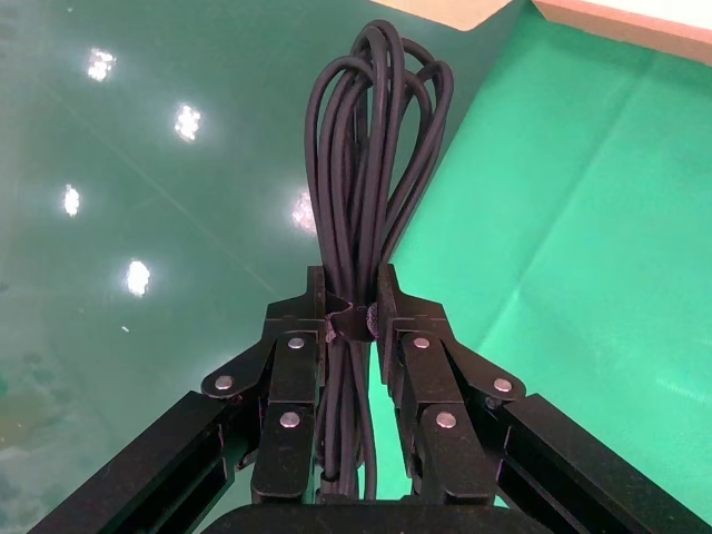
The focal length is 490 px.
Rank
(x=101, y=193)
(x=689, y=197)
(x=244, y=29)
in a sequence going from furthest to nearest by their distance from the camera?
(x=101, y=193) > (x=244, y=29) > (x=689, y=197)

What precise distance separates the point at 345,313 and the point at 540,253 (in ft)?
0.981

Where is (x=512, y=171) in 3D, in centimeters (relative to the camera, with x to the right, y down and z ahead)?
(13.2, -8.1, 42.0)

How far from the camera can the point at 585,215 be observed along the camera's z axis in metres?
0.393

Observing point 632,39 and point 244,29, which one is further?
point 244,29

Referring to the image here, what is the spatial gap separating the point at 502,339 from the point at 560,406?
0.070 meters

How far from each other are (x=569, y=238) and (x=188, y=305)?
0.486 m

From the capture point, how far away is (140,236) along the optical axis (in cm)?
71.0

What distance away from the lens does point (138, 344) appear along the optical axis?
0.733 metres

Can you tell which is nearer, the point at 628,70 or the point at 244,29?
the point at 628,70

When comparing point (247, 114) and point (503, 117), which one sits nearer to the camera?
point (503, 117)

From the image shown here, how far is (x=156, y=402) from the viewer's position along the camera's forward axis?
0.719 meters

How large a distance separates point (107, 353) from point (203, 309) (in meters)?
0.272

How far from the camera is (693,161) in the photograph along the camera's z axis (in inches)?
13.98

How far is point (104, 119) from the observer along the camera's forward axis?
744 mm

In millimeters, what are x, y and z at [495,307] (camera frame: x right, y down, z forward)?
(122, 36, 436)

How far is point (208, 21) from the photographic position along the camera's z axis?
1.970ft

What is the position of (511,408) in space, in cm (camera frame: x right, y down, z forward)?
(3.2, 3.0, 10.3)

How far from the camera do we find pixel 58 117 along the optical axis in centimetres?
82.4

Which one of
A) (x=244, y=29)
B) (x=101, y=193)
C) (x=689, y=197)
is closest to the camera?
(x=689, y=197)

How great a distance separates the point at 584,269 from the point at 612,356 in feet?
0.232

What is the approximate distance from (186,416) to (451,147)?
39.5 centimetres

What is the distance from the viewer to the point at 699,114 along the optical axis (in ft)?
1.154
